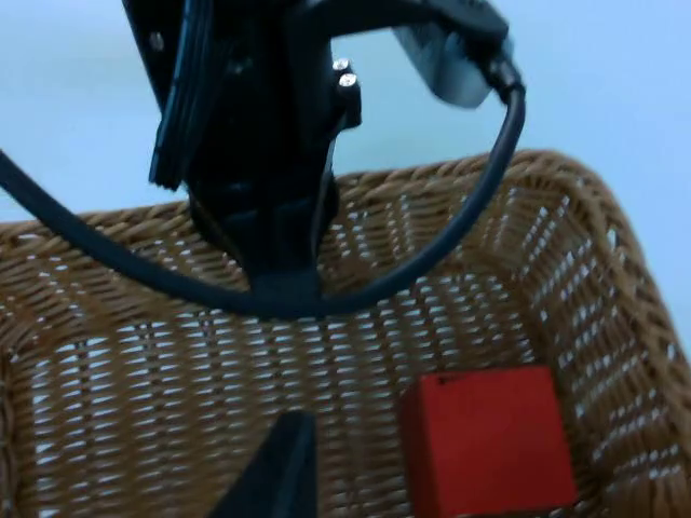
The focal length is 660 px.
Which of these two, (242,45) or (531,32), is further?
(531,32)

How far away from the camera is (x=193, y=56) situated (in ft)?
0.590

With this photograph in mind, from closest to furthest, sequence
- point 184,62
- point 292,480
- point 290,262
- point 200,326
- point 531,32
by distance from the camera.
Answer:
1. point 292,480
2. point 184,62
3. point 290,262
4. point 200,326
5. point 531,32

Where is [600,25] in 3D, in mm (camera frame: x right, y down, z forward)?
(233, -230, 604)

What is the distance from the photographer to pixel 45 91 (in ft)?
1.603

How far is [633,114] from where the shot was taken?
56.4cm

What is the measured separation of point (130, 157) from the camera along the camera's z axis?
0.473m

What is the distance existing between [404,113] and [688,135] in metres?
0.246

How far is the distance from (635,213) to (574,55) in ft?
0.526

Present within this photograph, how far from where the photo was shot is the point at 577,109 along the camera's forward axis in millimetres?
559

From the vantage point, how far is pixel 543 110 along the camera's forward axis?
550 millimetres

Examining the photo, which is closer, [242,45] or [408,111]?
[242,45]

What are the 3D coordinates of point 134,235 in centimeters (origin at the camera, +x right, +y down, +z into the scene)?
(-8.9, -1.8, 28.1)

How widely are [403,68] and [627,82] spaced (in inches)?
7.92

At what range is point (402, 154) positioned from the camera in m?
0.509

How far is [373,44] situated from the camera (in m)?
0.549

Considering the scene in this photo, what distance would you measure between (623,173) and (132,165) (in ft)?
1.255

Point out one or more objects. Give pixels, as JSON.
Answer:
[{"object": "cube", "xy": [486, 454]}]
